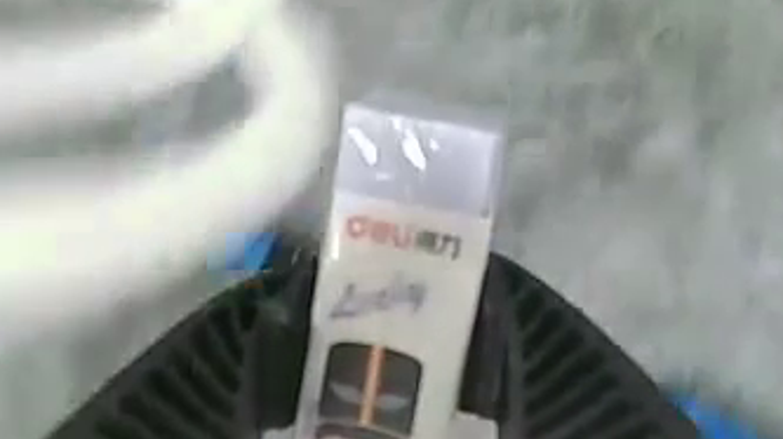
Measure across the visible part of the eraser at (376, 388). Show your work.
True span ≈ 1.8 cm
Edge pixels: (303, 375), (456, 402)
Apparent span = √((456 − 303)² + (402 − 375)²) = 155 px
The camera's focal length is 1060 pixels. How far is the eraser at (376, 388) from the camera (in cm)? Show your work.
Distance from the camera = focal length × true span ÷ apparent span = 1060 × 1.8 ÷ 155 = 12.3 cm
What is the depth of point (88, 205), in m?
0.195
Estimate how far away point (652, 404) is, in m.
0.106
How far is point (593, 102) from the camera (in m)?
0.185
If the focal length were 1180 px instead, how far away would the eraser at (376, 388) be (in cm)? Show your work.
Distance from the camera = focal length × true span ÷ apparent span = 1180 × 1.8 ÷ 155 = 13.7 cm
